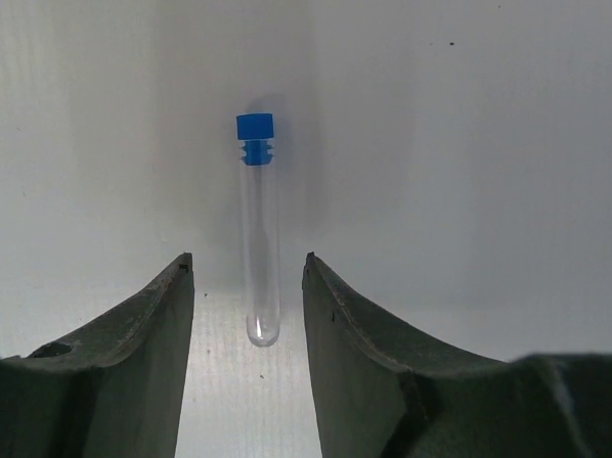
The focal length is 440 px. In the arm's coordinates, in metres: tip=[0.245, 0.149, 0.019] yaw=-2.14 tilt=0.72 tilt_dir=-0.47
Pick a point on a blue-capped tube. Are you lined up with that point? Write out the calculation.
Blue-capped tube: pixel (260, 237)
Where the gripper would land if lowered straight down: (252, 250)
Gap right in the image ≈ 0.003 m
Gap up in the image ≈ 0.004 m
Image right, in the arm's axes = (cos(yaw), sin(yaw)) = (cos(-2.14), sin(-2.14)) = (-0.539, -0.842)
Image up, in the arm's axes = (-sin(yaw), cos(yaw)) = (0.842, -0.539)
Move = gap right × image right + gap up × image up = 0.003 × (-0.539, -0.842) + 0.004 × (0.842, -0.539) = (0.002, -0.005) m
New position = tip + move = (0.245, 0.149) + (0.002, -0.005) = (0.247, 0.144) m
Length of the move = √(0.002² + (-0.005)²) = 0.005 m
Lined up (within 0.02 m)? 0.005 < 0.02, so yes
